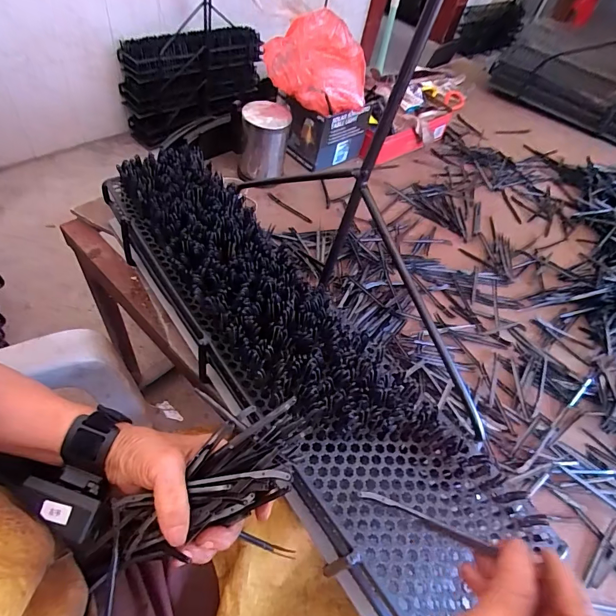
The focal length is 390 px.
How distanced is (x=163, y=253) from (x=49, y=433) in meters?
0.229

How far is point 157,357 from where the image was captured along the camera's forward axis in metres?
1.053

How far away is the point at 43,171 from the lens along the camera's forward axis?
1318 mm

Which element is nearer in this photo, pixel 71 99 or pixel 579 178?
pixel 579 178

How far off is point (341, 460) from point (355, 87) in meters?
0.630

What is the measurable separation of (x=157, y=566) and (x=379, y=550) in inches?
7.85

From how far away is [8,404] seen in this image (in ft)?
0.921

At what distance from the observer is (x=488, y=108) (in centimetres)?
106.6

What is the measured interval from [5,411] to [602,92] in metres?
1.365

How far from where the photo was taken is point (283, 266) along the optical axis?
0.418 m

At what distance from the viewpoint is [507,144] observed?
94.2cm

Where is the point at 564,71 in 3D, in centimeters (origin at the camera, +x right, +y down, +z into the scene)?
(61.8, -57.3, 101.4)

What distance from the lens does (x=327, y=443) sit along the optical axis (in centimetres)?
33.3

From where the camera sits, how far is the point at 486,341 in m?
0.568

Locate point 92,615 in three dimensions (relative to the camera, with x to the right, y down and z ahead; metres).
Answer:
(-0.159, 0.227, 0.271)

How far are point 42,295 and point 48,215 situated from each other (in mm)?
343

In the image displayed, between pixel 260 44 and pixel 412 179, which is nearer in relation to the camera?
pixel 412 179

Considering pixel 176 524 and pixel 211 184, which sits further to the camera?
pixel 211 184

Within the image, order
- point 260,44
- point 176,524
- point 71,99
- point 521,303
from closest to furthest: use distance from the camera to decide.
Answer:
point 176,524
point 521,303
point 71,99
point 260,44

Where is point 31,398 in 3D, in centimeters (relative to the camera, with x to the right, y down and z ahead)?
(-21.7, 7.1, 28.9)

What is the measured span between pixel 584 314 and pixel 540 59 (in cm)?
74.5

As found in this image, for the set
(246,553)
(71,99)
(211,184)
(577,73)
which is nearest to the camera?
(246,553)

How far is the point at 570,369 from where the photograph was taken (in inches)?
22.46
